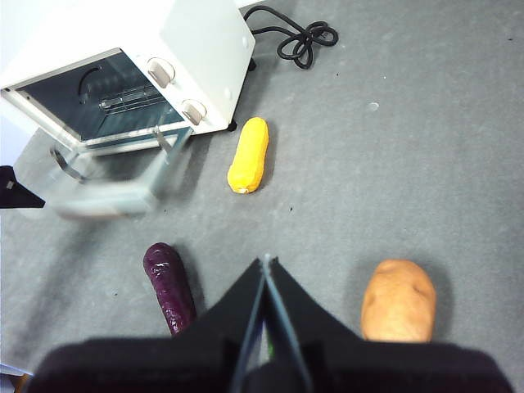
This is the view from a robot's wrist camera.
Query: To get the purple eggplant sliding toward the small bumpy yellow fruit @ [246, 169], which side of it do I hit, right or left, camera view?
Result: left
Query: Would a rightward sideways sweep of the gripper, in the camera's view, be the direction that could clip the orange-brown potato?
Result: yes
Query: To move the purple eggplant closer to the middle of the picture, which way would it have to go, right or left?
Result: right
Query: To close the gap between the small bumpy yellow fruit @ [246, 169] and the orange-brown potato by moving only the orange-brown potato, which way should the arm slide it in the image, right or left?
Result: left
